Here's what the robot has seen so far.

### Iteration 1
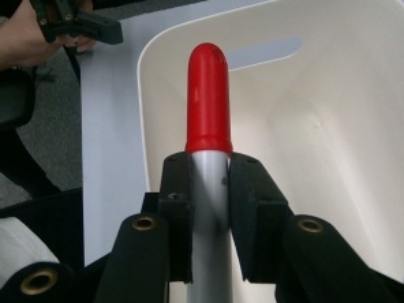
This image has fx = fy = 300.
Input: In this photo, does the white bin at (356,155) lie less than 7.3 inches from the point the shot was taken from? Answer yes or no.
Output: no
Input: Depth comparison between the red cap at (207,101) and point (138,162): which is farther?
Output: point (138,162)

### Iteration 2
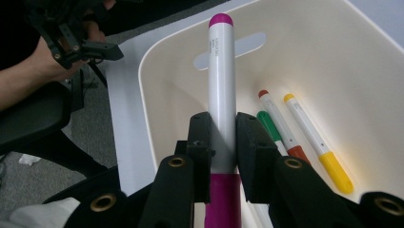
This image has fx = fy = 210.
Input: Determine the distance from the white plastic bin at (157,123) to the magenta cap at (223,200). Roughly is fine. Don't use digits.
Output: four inches
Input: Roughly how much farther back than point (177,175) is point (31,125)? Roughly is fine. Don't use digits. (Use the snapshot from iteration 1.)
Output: forty-four inches
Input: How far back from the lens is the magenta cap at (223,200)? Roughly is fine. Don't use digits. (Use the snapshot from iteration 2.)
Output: three inches

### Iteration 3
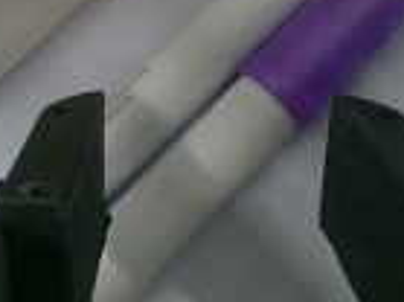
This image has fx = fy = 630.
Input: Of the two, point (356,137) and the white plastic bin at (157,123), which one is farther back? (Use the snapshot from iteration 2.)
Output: point (356,137)

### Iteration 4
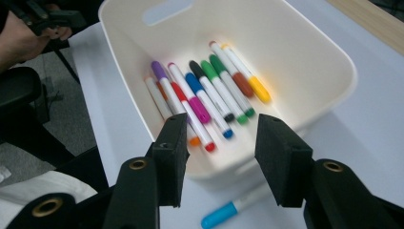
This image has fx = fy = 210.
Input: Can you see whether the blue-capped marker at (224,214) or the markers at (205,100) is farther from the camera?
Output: the markers
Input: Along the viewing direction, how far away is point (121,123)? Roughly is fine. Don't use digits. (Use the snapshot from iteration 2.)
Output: thirteen inches
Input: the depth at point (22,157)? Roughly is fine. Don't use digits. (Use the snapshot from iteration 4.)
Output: forty-five inches
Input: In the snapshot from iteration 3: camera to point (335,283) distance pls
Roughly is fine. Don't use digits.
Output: five inches
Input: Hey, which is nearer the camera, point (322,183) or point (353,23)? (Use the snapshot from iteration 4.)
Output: point (322,183)
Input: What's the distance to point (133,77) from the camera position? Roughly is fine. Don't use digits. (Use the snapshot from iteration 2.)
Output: fourteen inches
